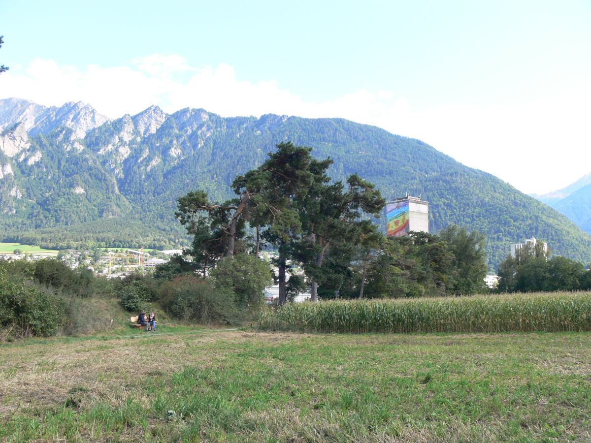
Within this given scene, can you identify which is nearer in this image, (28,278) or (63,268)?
(28,278)

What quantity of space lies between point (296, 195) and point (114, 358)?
29.1 m

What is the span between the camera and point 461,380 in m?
6.84

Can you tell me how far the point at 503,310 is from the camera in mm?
18922

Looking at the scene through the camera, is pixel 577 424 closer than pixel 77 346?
Yes

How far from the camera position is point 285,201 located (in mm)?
35625

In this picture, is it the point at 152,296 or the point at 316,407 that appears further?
the point at 152,296

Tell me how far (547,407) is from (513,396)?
482mm

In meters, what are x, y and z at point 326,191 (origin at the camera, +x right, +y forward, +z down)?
(3.08, 38.31, -2.98)

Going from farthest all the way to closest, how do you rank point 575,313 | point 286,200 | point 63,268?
point 286,200 → point 63,268 → point 575,313

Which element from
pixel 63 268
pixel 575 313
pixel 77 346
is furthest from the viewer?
pixel 63 268

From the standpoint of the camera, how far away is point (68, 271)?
23.5m

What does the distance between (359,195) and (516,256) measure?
51.1 m

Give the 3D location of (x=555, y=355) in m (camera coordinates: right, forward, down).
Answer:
(6.53, 9.77, 3.37)

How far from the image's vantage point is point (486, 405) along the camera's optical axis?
5.32 metres

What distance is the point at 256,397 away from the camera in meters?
5.86

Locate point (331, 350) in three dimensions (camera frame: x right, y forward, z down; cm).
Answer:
(109, 1166, 388)

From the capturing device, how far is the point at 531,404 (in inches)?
211

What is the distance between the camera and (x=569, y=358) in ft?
30.2

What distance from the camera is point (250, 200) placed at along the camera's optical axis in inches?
1364

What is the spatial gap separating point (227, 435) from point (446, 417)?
2.69m

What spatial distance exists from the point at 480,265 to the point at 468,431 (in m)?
62.4

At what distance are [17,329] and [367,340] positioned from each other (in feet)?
50.3
